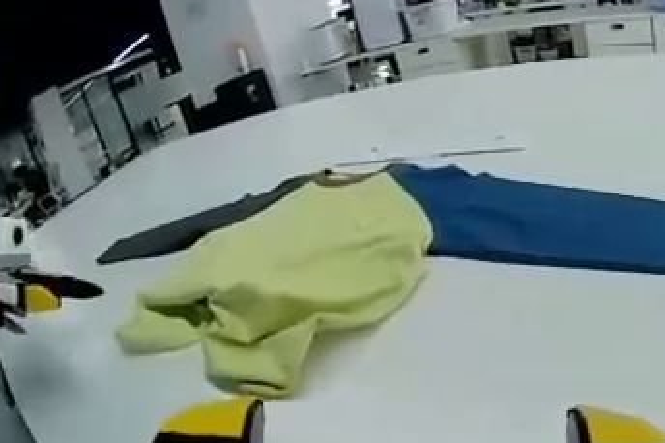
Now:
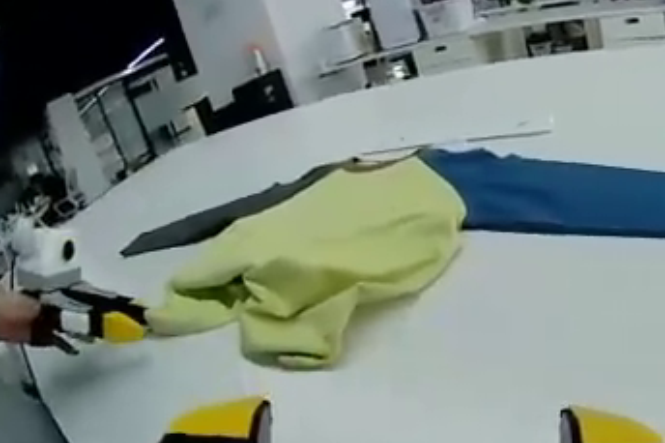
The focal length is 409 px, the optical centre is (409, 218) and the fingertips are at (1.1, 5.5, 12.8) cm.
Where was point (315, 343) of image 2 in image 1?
[273, 373]
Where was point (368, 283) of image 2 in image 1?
[326, 313]
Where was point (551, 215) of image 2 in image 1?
[519, 242]
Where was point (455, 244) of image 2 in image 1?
[419, 272]
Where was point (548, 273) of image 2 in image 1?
[511, 307]
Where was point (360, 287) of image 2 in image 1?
[319, 317]
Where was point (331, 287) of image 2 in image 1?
[291, 315]
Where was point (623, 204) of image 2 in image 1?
[595, 231]
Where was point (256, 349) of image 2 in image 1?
[218, 374]
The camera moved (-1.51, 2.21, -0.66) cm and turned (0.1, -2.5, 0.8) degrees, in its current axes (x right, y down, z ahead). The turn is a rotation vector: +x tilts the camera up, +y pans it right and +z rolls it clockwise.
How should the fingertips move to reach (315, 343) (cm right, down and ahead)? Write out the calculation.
Match in image 1: (273, 373)
Lens distortion: too large to triangulate
Estimated depth: about 26.9 cm
Right of the camera: about -6.5 cm
Down from the camera: about 8.6 cm
Offset = (right, down, depth) - fingertips = (-6.5, 8.6, 26.9) - (1.1, 5.5, 12.8) = (-7.6, 3.1, 14.1) cm
Between the fingers? no
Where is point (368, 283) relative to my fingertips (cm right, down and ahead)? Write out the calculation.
Match in image 1: (326, 313)
Lens distortion: too large to triangulate
Estimated depth: about 28.7 cm
Right of the camera = (x - centre x) * depth / focal length = (368 - 409) * 28.7 / 409 = -2.9 cm
Down from the camera = (y - centre y) * depth / focal length = (283 - 218) * 28.7 / 409 = 4.6 cm
Offset = (right, down, depth) - fingertips = (-2.9, 4.6, 28.7) - (1.1, 5.5, 12.8) = (-4.0, -0.9, 15.9) cm
Between the fingers? no
